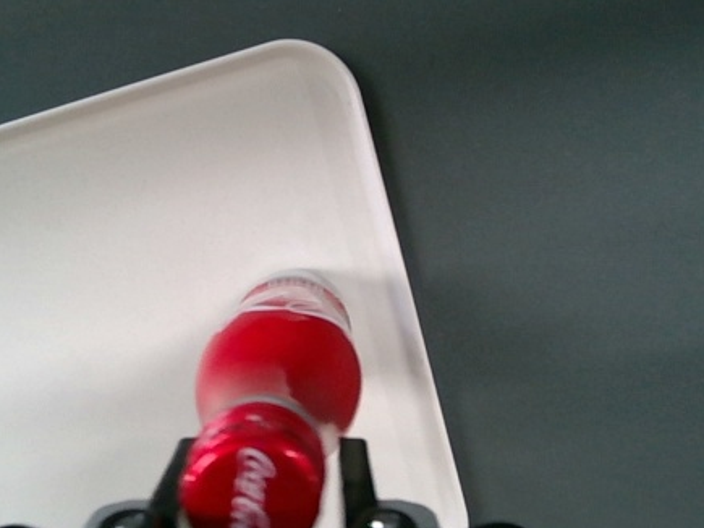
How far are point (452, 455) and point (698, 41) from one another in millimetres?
219

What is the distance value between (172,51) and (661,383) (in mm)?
276

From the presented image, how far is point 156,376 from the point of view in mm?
299

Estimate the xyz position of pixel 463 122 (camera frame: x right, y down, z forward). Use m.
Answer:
(0.051, -0.065, 0.291)

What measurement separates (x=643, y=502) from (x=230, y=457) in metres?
0.26

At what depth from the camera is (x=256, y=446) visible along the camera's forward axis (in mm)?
115

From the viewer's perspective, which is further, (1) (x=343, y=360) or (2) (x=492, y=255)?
(2) (x=492, y=255)

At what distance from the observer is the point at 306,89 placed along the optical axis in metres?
0.29

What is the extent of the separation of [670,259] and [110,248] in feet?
0.86

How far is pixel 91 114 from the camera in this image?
0.29 metres

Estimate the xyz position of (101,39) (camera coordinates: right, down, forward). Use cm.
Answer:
(-12.1, -10.8, 29.0)

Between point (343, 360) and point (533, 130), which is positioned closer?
point (343, 360)

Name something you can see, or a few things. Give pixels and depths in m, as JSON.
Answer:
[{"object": "tray", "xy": [21, 308], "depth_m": 0.298}, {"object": "coke bottle", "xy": [279, 412], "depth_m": 0.124}]

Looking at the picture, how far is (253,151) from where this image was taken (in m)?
0.29

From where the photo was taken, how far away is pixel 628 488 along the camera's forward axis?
0.990 ft

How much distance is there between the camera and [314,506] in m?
0.12

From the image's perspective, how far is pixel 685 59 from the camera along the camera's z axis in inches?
11.36
